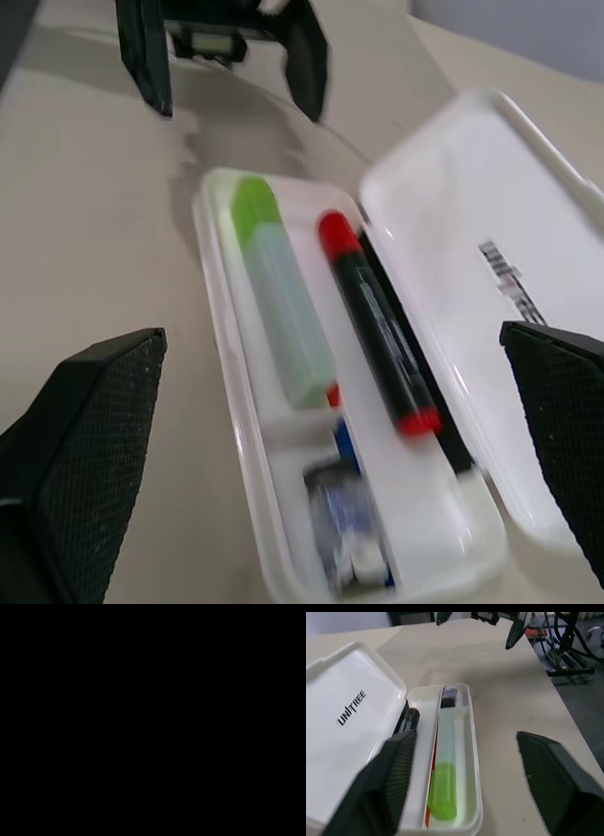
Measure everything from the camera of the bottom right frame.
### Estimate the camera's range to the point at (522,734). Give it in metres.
roughly 0.100 m

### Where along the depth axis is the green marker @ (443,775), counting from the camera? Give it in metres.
roughly 0.140 m

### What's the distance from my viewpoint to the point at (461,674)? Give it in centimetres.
roughly 32.7 cm

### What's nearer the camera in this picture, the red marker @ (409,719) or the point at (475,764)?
the point at (475,764)

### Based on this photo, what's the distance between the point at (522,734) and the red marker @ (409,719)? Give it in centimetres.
roughly 14.4 cm

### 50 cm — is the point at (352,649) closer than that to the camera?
yes

